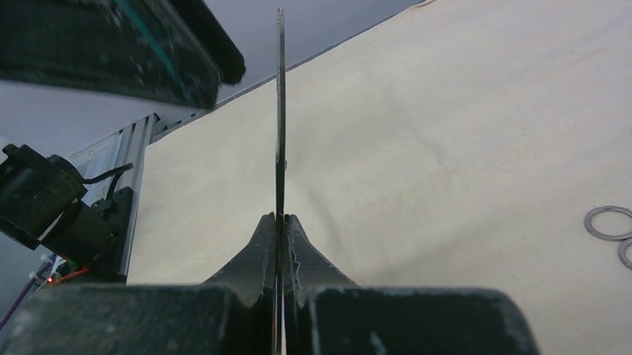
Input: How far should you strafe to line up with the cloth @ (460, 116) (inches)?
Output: My estimate is 6.9 in to the right.
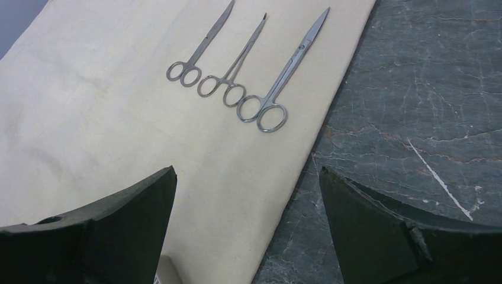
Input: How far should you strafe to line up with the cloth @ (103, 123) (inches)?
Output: My estimate is 7.2 in to the left.
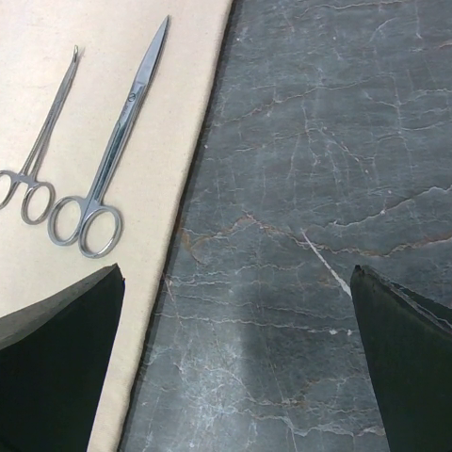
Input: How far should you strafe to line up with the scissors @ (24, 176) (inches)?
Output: My estimate is 5.6 in to the left.
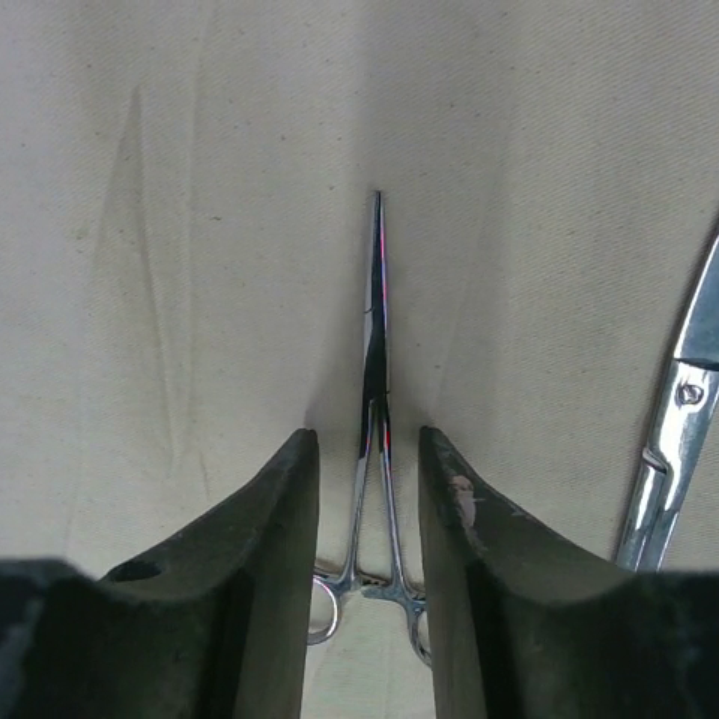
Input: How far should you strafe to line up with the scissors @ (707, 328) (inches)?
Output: My estimate is 2.6 in to the right.
